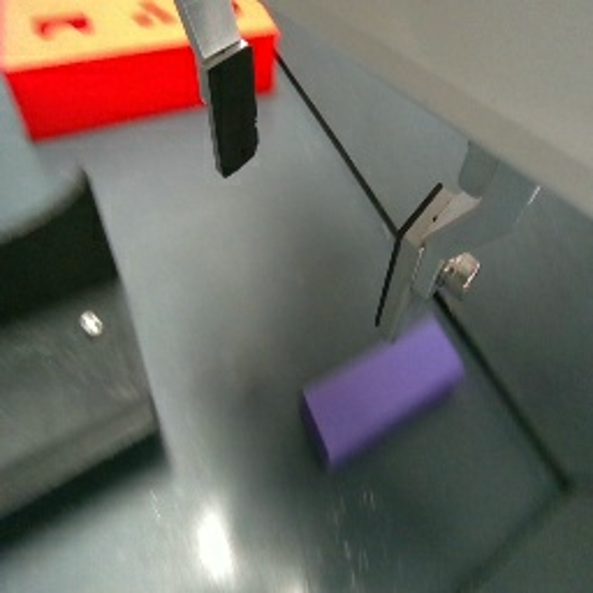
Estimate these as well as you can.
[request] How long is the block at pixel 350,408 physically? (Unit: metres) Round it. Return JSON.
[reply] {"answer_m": 0.10}
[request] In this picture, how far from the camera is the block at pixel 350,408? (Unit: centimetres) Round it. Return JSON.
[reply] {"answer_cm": 20}
